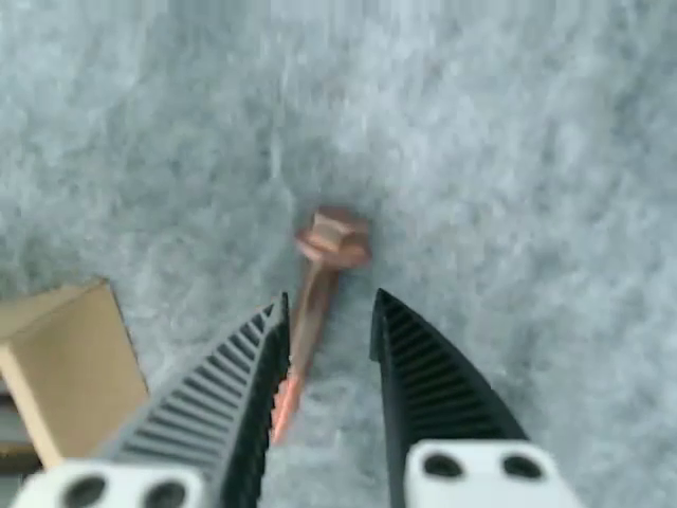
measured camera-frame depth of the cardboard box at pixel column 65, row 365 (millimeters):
132
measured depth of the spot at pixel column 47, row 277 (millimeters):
158
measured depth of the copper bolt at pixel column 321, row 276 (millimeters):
134
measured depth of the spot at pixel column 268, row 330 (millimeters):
112
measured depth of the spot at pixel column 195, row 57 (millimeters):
130
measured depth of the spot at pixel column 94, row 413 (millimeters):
139
